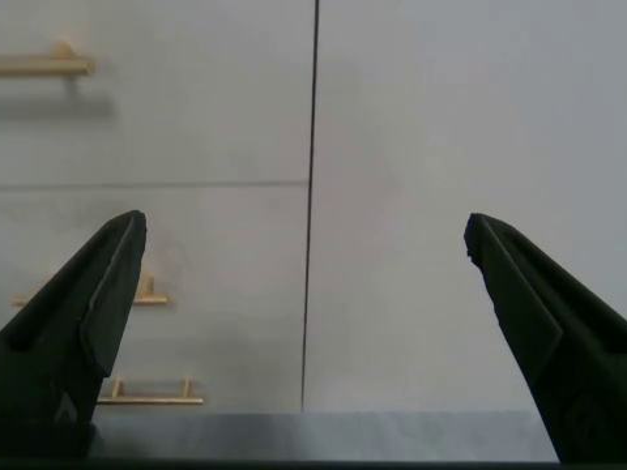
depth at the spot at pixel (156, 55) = 25.5 cm
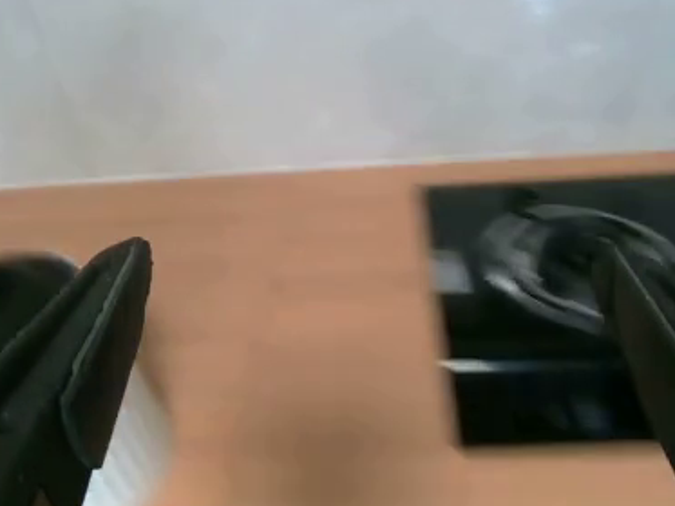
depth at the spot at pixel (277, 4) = 76.5 cm
